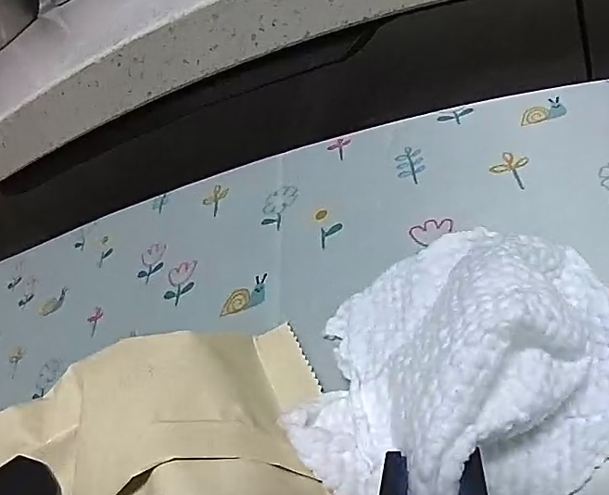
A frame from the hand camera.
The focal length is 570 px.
depth check: pixel (437, 335) vs pixel (161, 221), which is farther
A. pixel (437, 335)
B. pixel (161, 221)
B
Give the depth of pixel (521, 169) relative to the camera.
A. 29.2cm
B. 19.2cm
C. 44.4cm
D. 67.4cm
B
What's the 3D distance pixel (161, 221) to pixel (521, 169)?
A. 34.6cm
B. 17.2cm
B
What is the direct line distance between pixel (184, 440) and pixel (437, 335)?
A. 28.1cm
B. 13.2cm
C. 6.2cm
D. 59.8cm
C
Pixel (59, 431) is further than pixel (311, 405) by how much?
2.1cm
